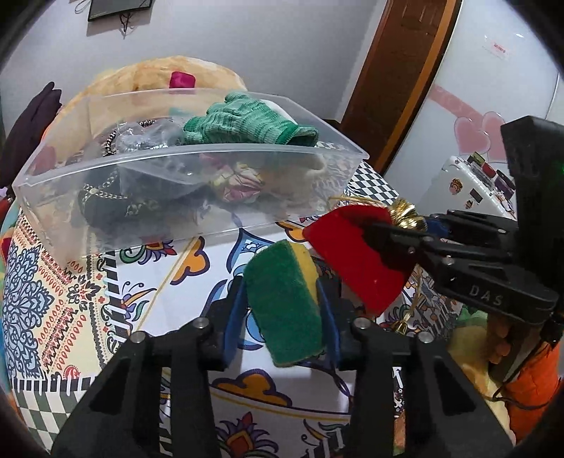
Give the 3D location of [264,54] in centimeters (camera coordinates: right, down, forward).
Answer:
(-13.4, -128.2, 122.4)

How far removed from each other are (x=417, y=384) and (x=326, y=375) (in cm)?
7.5

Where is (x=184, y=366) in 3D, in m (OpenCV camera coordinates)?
(-0.031, 0.044, 0.054)

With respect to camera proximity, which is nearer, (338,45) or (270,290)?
(270,290)

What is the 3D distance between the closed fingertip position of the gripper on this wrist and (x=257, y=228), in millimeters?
62

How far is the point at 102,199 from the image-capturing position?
0.087 m

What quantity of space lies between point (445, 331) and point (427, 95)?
4.112 feet

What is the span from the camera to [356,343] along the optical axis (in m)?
0.068

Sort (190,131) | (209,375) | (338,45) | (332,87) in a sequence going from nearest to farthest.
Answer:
(209,375) → (190,131) → (338,45) → (332,87)

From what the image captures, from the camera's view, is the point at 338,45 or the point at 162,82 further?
the point at 338,45

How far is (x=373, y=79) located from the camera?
5.173 feet

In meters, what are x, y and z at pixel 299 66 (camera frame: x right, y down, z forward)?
(0.143, -1.349, 1.441)

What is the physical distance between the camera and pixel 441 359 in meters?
0.049

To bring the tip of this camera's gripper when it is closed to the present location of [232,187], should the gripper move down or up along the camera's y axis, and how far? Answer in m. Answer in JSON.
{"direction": "up", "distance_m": 0.060}

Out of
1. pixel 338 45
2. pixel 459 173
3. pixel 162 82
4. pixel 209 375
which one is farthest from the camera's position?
pixel 338 45

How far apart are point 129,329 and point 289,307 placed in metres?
0.095

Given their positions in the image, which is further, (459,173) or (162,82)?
(459,173)

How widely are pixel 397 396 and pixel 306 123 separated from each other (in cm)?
26.9

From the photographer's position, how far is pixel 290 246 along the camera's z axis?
116 millimetres

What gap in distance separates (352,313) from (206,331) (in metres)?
0.060

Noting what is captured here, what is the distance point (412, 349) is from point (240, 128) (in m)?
0.166

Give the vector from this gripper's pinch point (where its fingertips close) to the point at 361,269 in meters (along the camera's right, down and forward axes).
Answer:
(0.051, -0.008, 0.002)

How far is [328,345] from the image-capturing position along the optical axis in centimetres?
8.0

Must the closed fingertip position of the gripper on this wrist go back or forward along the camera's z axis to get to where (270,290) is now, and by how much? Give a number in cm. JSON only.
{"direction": "back", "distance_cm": 1.8}

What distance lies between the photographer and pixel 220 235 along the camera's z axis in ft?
0.528

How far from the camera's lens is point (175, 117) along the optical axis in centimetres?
21.0

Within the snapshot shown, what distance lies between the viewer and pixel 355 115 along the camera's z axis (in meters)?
1.909
